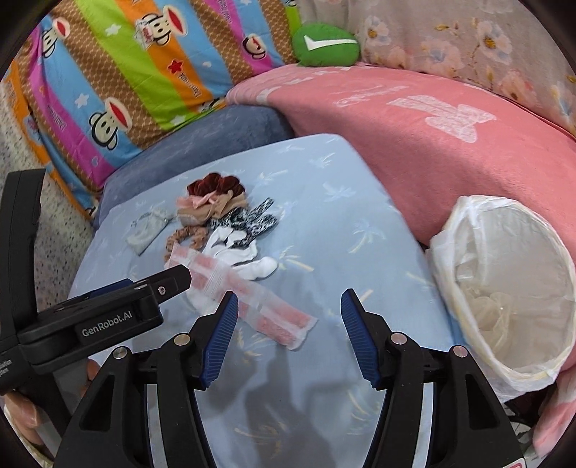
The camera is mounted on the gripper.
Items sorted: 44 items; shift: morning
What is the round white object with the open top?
It is an empty-looking white basket or bin.

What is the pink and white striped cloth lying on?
The pale blue surface.

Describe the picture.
A black gripper reaches over a pale blue surface with a pile of small fabric items, beside a pink-covered bed and an open white container.

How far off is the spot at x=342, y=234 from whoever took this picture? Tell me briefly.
About 25.0 cm.

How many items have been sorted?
44 items

